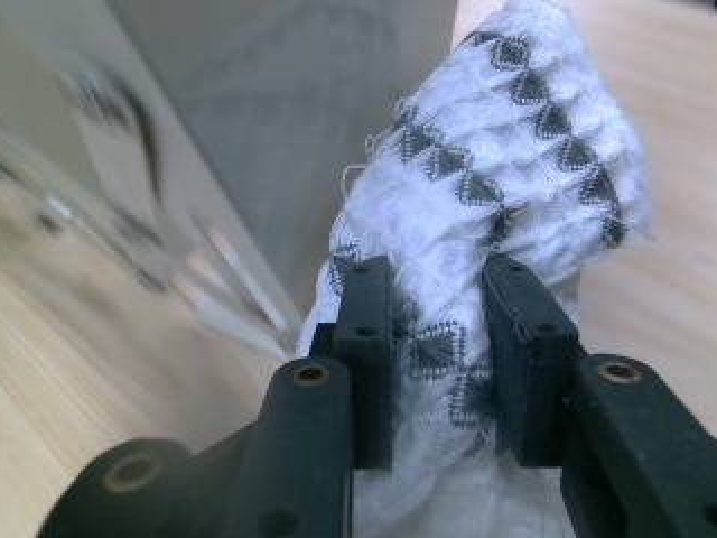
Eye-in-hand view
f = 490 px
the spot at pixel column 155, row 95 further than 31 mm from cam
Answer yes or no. yes
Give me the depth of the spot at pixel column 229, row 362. 217 mm
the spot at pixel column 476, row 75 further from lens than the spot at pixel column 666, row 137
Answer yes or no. no
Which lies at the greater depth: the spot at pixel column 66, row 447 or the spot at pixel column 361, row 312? the spot at pixel column 66, row 447
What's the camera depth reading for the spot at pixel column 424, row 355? 87 mm
